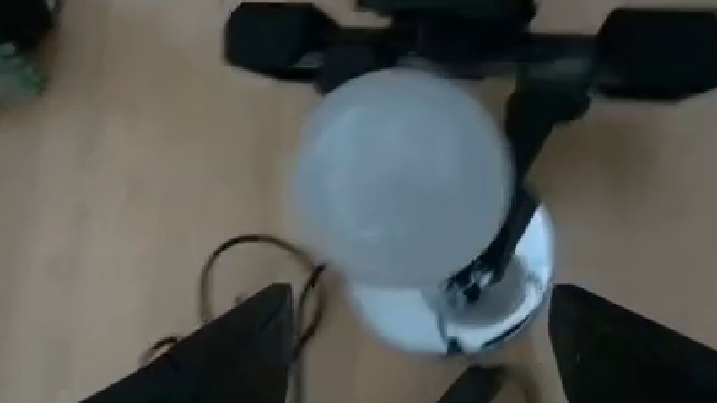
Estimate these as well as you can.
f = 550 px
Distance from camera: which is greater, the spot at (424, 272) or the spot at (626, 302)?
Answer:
The spot at (626, 302)
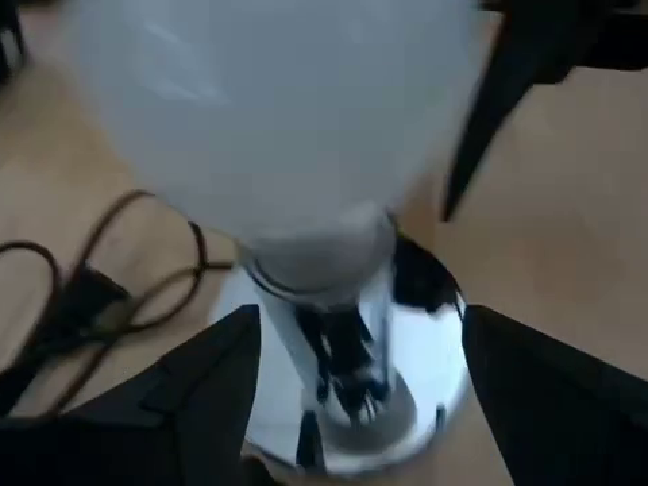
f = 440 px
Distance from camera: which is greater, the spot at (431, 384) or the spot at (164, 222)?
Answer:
The spot at (164, 222)
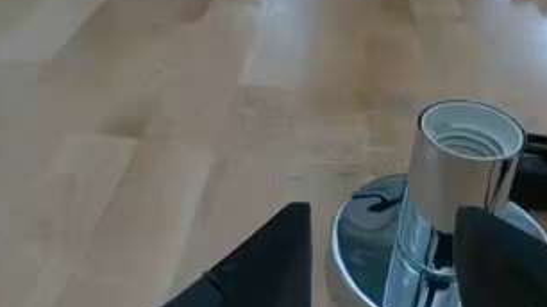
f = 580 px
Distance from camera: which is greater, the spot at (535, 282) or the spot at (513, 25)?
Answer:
The spot at (513, 25)
